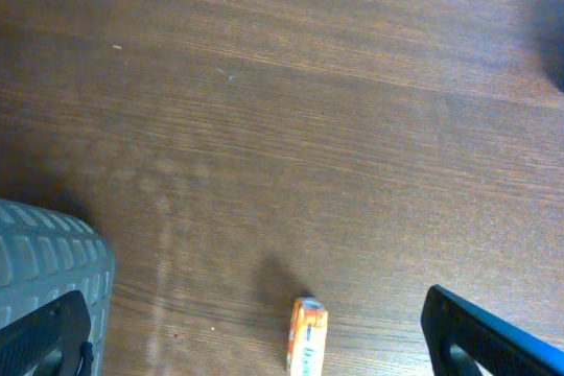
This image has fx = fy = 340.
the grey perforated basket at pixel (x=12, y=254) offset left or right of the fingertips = 118 millimetres left
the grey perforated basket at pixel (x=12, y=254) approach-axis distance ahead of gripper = 61 millimetres
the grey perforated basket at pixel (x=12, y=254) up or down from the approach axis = down
